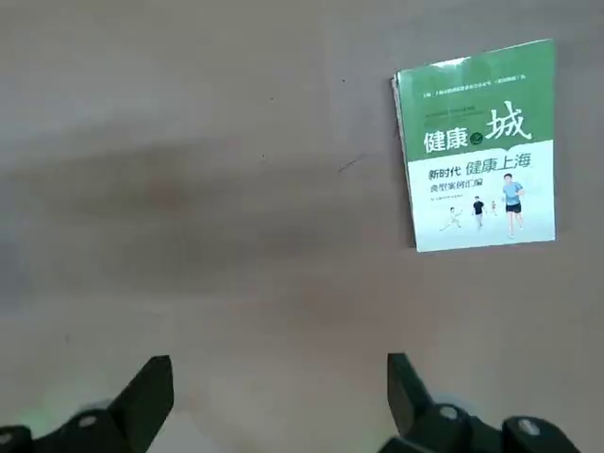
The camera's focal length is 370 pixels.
The green-and-white book near (477, 143), left of the hand or right of it?
right
What's the forward offset of the green-and-white book near (477, 143) from the fingertips along the tool axis?
approx. 0.316 metres
What vertical correction in the tool frame aligns the tool tip with the green-and-white book near (477, 143)?
up 0.124 metres
